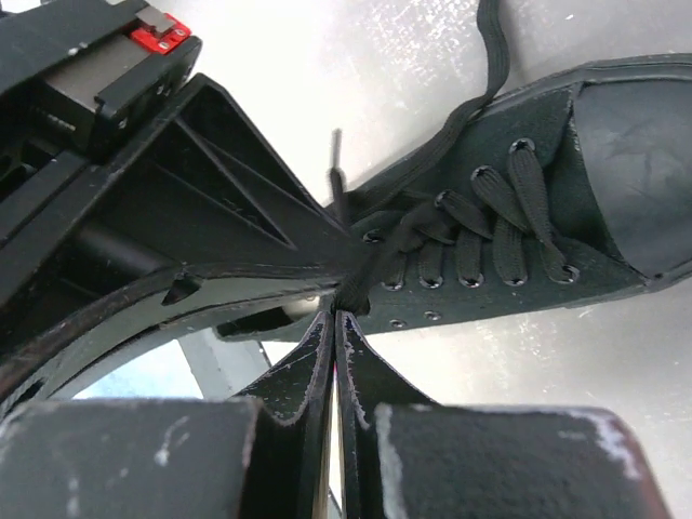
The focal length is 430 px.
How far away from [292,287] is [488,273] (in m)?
0.08

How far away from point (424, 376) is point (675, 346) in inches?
4.89

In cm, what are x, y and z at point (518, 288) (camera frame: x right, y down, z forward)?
(6.5, 0.9, 16.0)

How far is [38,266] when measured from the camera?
0.06 m

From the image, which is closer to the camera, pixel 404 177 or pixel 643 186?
pixel 643 186

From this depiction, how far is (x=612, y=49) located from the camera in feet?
0.52

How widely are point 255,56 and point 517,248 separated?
0.21 metres

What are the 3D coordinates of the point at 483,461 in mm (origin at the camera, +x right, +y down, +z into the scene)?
(11, 15, 32)

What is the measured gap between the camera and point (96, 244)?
7.7cm

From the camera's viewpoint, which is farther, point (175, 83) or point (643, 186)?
point (643, 186)

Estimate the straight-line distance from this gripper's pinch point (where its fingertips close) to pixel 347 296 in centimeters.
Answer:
1.1

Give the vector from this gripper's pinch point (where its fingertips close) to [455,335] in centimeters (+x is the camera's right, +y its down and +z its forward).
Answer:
(6.4, 2.0, 8.3)

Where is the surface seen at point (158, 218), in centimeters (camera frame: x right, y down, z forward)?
(-4.5, -1.0, 10.0)

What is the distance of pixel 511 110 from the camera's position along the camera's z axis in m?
0.16

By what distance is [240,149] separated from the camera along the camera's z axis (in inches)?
5.11

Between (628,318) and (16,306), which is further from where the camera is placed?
(628,318)

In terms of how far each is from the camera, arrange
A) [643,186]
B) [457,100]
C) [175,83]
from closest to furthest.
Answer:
[175,83]
[643,186]
[457,100]

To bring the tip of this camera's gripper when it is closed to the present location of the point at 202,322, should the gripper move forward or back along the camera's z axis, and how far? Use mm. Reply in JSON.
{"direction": "back", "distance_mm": 36}

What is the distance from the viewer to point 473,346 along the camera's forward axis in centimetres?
22.7

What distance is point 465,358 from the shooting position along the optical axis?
232mm

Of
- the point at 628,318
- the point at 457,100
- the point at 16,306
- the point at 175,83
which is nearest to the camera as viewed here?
the point at 16,306

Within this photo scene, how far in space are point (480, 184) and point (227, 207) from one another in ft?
0.30

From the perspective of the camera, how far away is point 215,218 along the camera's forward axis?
113 millimetres

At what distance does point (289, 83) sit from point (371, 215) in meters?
0.13

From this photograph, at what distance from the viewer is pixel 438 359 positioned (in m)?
0.24

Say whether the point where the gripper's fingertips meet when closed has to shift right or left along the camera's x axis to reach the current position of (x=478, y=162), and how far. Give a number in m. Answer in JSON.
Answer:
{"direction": "right", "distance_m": 0.055}

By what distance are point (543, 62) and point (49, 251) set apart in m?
0.19
